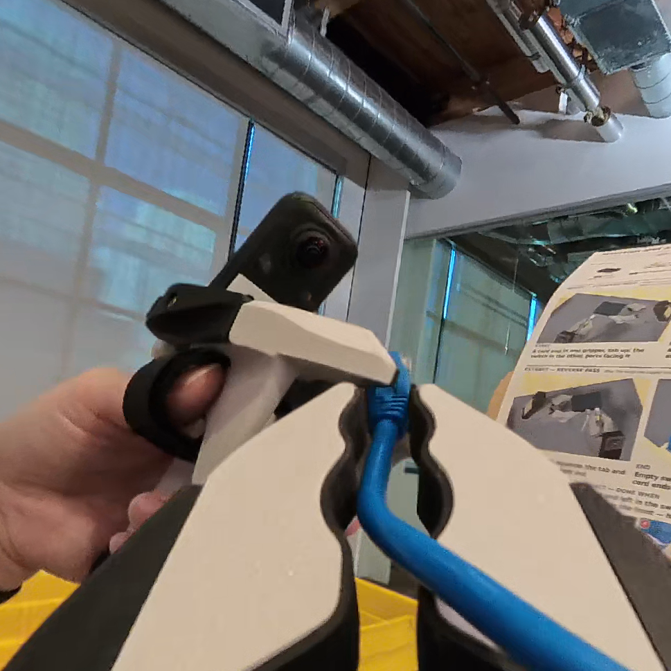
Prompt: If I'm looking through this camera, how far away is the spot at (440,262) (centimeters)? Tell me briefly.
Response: The z-distance from the camera to the spot at (440,262) is 497.0cm.

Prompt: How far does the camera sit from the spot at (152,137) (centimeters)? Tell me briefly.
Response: The depth of the spot at (152,137) is 331.6cm.

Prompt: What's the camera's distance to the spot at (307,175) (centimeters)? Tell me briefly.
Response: The depth of the spot at (307,175) is 400.3cm.

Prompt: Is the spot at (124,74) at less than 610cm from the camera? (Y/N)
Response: Y.

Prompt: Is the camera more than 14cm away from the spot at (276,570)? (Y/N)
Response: N.

